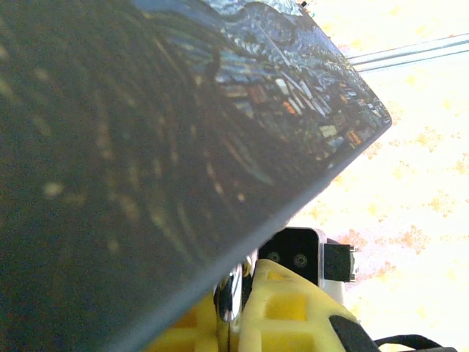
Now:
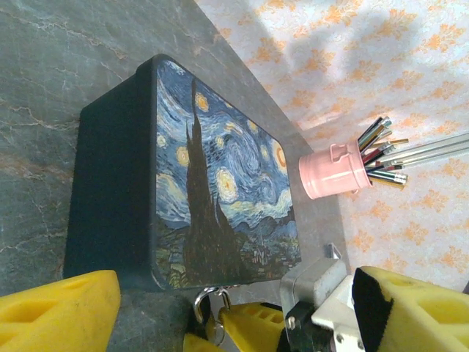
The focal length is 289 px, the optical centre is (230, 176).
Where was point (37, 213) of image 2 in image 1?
out of view
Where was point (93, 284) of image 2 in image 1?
on the gripper
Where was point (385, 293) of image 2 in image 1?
on the gripper
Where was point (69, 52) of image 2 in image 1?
out of view
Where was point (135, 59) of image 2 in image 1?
out of view
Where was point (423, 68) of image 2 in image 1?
out of view
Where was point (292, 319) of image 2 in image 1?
moved
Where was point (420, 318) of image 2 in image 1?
on the gripper
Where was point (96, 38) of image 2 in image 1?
out of view
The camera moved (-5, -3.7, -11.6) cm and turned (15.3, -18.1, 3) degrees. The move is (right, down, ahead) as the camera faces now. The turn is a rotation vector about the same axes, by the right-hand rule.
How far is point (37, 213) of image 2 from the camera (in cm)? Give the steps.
Same point in image 1: out of view, so can't triangulate
Estimated depth ≈ 15.6 cm
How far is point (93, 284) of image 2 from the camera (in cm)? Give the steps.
Same point in image 1: it moves with the camera, so can't triangulate
Estimated depth ≈ 8.1 cm
